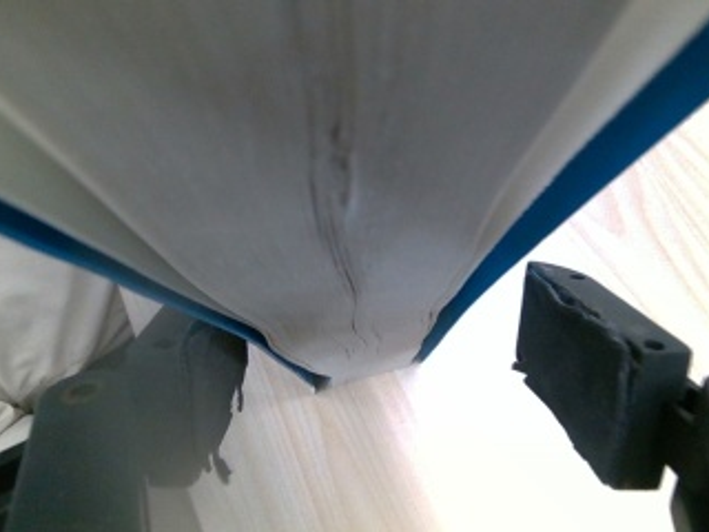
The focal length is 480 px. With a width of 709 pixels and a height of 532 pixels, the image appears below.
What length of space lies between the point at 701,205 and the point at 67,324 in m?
0.40

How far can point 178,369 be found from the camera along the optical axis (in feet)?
0.23

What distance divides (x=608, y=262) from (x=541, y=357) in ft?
0.56

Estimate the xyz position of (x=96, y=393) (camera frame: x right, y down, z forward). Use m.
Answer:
(-0.034, 0.017, 0.063)

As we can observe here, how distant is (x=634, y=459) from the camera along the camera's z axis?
0.07m

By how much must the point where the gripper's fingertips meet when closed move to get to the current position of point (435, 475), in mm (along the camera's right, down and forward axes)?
(30, 87, 102)

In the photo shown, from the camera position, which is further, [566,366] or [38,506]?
[566,366]

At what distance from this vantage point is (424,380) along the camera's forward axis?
228 mm

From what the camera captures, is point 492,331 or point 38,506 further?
point 492,331

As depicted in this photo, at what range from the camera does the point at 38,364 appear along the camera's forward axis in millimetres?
344

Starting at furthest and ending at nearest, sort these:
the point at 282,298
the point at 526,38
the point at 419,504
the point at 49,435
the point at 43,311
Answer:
the point at 43,311, the point at 419,504, the point at 282,298, the point at 49,435, the point at 526,38

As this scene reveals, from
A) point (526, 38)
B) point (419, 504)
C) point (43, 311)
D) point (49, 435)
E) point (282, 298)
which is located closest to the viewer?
point (526, 38)

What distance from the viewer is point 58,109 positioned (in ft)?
0.11

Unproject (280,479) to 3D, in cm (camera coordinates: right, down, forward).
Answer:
(-3.4, 9.7, 21.8)

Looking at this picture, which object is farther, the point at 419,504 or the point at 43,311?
the point at 43,311

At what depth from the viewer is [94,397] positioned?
62 mm

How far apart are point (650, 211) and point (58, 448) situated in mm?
269

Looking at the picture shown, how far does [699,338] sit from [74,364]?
39.4 centimetres

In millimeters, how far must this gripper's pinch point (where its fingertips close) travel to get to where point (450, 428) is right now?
133

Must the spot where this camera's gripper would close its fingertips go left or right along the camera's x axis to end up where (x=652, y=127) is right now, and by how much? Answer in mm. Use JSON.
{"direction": "right", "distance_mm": 23}

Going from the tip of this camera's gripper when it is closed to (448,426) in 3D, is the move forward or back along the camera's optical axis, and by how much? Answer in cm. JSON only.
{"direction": "forward", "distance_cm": 10.8}

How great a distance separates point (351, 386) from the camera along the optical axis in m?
0.23

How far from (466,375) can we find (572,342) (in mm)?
149

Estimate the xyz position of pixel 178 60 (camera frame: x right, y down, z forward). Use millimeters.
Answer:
(-12, -14, 32)

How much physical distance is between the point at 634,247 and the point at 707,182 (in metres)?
0.05

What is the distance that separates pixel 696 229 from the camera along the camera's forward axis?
0.24m

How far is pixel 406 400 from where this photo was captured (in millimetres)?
226
